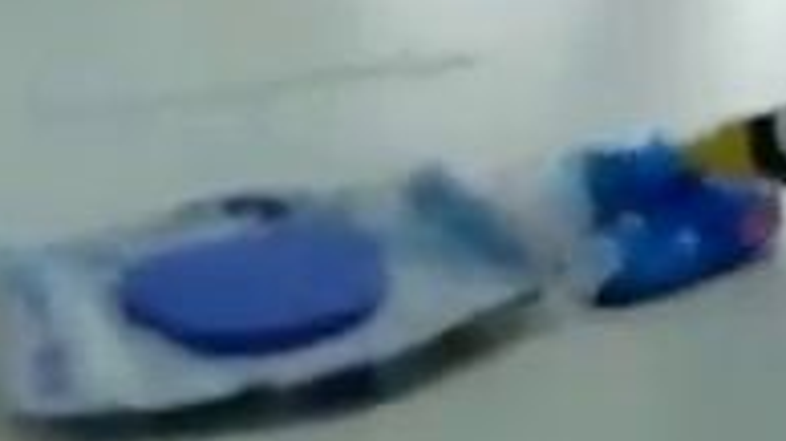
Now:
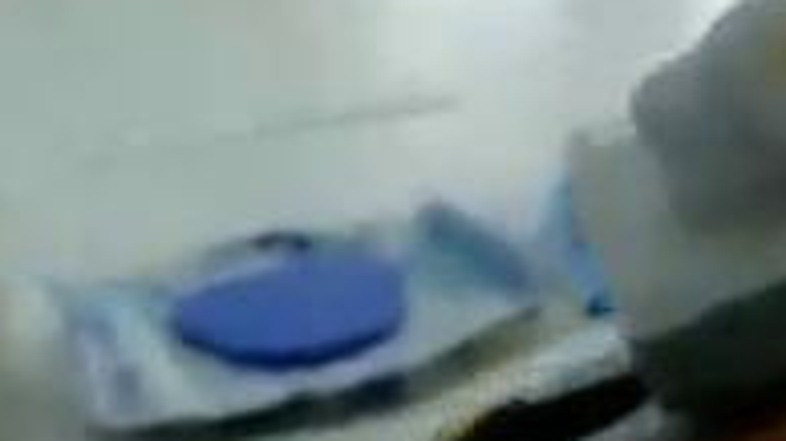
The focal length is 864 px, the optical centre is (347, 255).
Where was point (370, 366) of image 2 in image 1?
[338, 354]
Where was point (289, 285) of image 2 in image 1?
[256, 255]
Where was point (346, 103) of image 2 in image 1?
[339, 58]
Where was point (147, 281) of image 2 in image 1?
[94, 246]
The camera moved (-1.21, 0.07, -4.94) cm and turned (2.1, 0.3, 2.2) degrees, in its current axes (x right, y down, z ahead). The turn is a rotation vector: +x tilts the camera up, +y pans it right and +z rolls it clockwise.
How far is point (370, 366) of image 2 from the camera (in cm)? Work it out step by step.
In image 1: (338, 354)
Lens distortion: small
With the camera's turn undone = (338, 354) rotated by (-2.1, -0.3, -2.2) degrees = (338, 387)
Disparity in x = 338 - 370 = -32 px
Pixels from centre = 338 - 347 = -9 px
Depth = (focal length × move right - pixels from centre × move ahead) / disparity = (864 × (-1.21) - (-9) × (-4.94)) / (-32) = (-1045.44 - 44.46) / (-32) = -1089.9 / (-32) = 34.1 cm
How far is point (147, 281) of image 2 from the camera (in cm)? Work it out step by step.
In image 1: (94, 246)
Lens distortion: small
With the camera's turn undone = (94, 246) rotated by (-2.1, -0.3, -2.2) degrees = (89, 288)
Disparity in x = 89 - 147 = -58 px
Pixels from centre = 89 - 347 = -258 px
Depth = (focal length × move right - pixels from centre × move ahead) / disparity = (864 × (-1.21) - (-258) × (-4.94)) / (-58) = (-1045.44 - 1274.52) / (-58) = -2319.96 / (-58) = 40.0 cm
